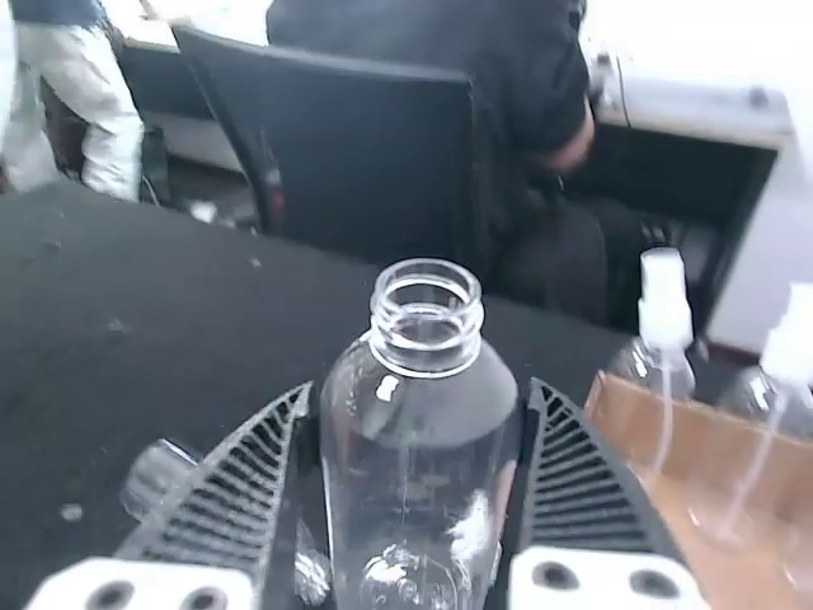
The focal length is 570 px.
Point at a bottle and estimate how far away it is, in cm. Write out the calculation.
Position in the image: (419, 412)
Edge pixels: (320, 434), (520, 434)
Apparent size = 520 − 320 = 200 px
Real size ≈ 4.3 cm
Distance = focal length × real size / apparent size = 570 × 4.3 / 200 = 12.3 cm
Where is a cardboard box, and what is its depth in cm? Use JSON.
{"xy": [743, 578], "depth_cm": 28.0}
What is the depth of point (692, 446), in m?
0.30
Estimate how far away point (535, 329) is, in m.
0.45
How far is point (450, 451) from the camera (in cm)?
11.3
